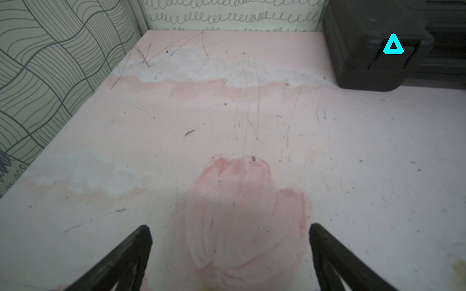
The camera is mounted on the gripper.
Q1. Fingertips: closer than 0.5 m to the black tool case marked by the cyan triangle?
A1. Yes.

